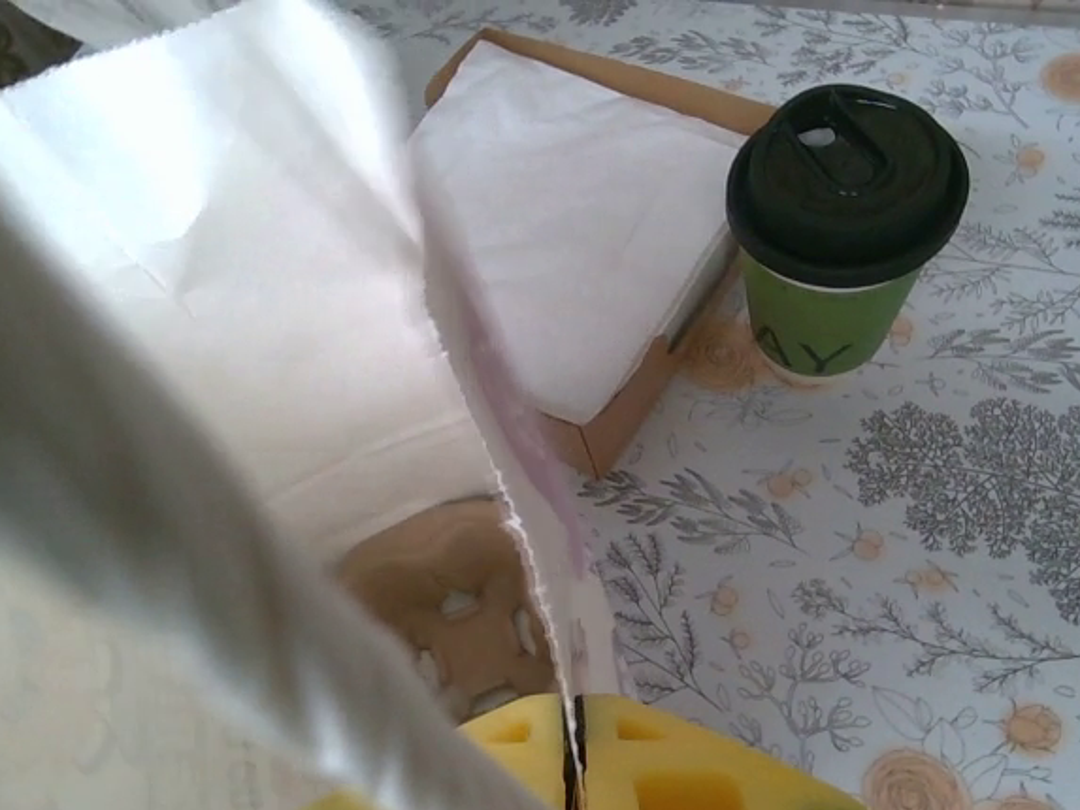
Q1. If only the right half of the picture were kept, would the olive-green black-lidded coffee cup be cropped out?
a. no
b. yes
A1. a

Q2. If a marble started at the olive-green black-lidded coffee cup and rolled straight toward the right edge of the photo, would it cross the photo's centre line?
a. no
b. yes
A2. a

